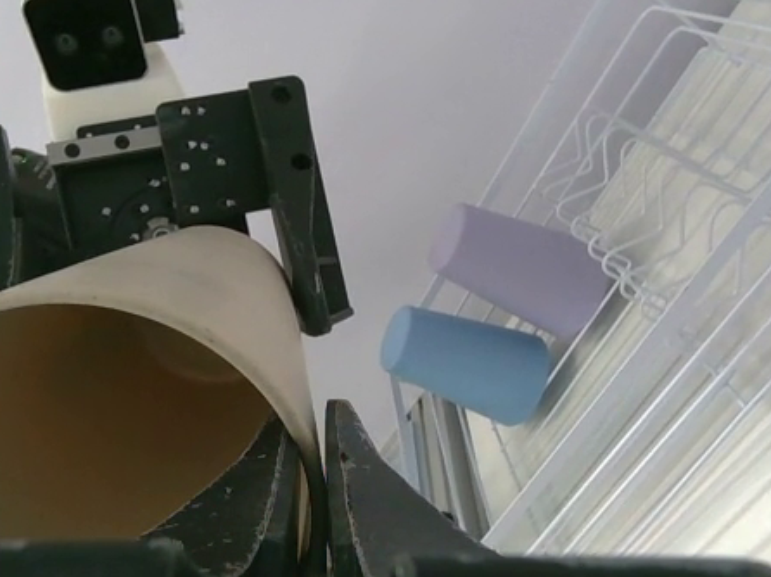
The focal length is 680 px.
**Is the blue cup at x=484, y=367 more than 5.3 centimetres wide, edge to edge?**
yes

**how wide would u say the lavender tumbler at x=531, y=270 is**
7.0 centimetres

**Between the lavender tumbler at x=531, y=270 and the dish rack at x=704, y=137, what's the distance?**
17.6 centimetres

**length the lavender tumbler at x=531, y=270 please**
14.1 centimetres

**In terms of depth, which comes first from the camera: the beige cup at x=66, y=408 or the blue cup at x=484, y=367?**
the beige cup

